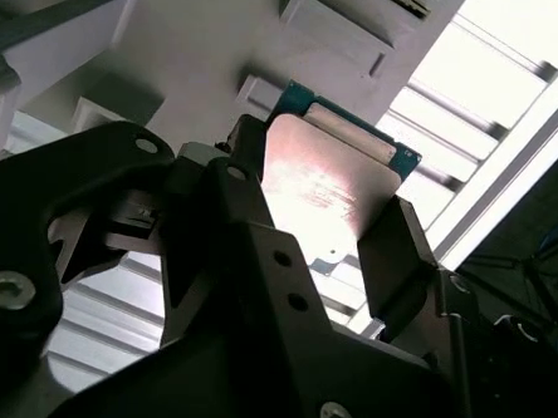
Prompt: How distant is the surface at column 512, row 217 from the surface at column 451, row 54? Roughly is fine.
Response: Approx. 1.13m.

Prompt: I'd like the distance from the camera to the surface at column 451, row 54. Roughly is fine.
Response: Approx. 0.26m.

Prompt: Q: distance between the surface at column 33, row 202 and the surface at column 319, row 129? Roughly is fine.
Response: Approx. 0.08m.

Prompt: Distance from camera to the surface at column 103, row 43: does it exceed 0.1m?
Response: Yes.

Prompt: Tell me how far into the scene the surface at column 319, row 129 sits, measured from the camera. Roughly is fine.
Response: Approx. 0.14m.

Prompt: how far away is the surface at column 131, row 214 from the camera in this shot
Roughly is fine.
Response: Approx. 0.10m.

